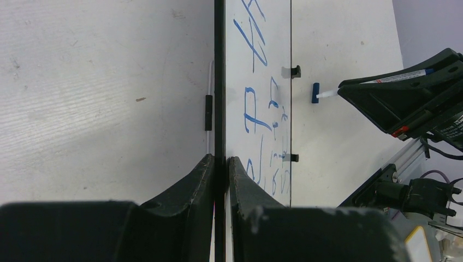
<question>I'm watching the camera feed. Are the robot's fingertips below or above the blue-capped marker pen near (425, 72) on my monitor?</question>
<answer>below</answer>
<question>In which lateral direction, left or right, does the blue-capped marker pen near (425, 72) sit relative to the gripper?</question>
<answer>right</answer>
